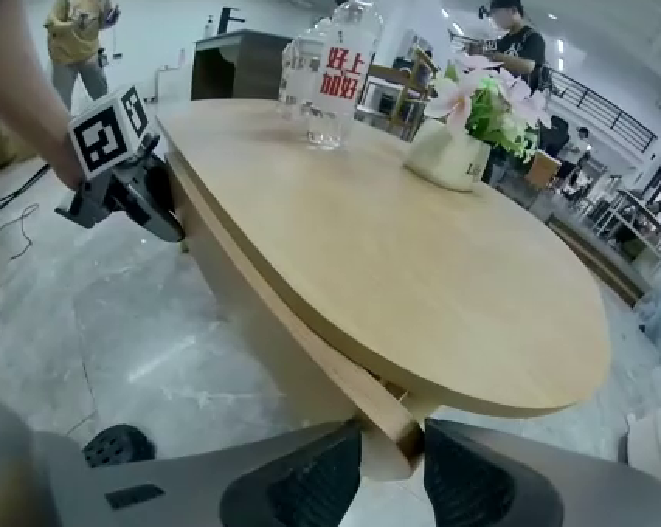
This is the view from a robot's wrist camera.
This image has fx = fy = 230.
1. Please compare the point at (287, 414) and the point at (266, 112) and say which is nearer to the camera.
the point at (287, 414)
2. hey which is further back, the point at (362, 406) or the point at (396, 251)
the point at (396, 251)
3. Quick sanity check: the point at (550, 388) more than 200 mm out from the camera? Write 1 for yes and 0 for no.
0
4. Between the point at (540, 166) and the point at (475, 134), which is nearer the lens?
the point at (475, 134)
5. What is the Euclidean distance between the point at (550, 388) and the point at (396, 251)? (in millimeters)
126 mm
6. how far between the point at (540, 166) and the point at (362, 406)
(in millimeters)
3261 mm
